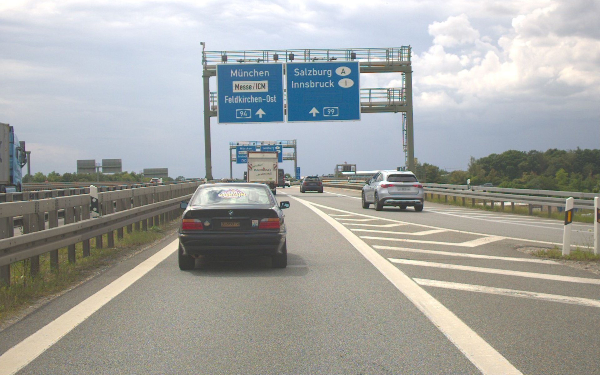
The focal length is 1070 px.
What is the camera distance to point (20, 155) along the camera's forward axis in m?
52.0

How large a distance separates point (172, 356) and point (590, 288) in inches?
271

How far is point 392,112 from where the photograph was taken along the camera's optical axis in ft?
253

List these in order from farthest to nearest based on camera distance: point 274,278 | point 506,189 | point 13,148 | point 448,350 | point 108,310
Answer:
point 13,148, point 506,189, point 274,278, point 108,310, point 448,350

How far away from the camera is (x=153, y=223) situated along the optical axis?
27.6 m

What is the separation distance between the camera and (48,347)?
9.48m

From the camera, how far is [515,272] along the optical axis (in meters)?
16.2

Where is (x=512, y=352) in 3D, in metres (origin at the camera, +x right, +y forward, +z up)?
(1.82, 9.05, -1.42)

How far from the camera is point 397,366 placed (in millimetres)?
8525

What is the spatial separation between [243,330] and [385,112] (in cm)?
6724

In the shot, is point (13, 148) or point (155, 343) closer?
point (155, 343)

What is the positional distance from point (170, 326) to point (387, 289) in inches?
156

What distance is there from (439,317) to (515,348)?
2017mm

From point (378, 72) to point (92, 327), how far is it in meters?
67.3

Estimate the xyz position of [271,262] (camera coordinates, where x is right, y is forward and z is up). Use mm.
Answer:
(-398, 15763, -1148)

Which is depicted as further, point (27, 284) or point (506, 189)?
point (506, 189)

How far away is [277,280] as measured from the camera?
50.1 ft

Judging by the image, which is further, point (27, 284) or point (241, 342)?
point (27, 284)

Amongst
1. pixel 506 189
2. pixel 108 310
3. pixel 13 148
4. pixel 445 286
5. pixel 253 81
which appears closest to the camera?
pixel 108 310

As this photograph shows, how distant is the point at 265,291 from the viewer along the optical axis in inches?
540

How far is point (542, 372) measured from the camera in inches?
323

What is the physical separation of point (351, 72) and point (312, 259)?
5836 centimetres

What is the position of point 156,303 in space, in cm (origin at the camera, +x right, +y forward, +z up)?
(-168, 1268, -141)
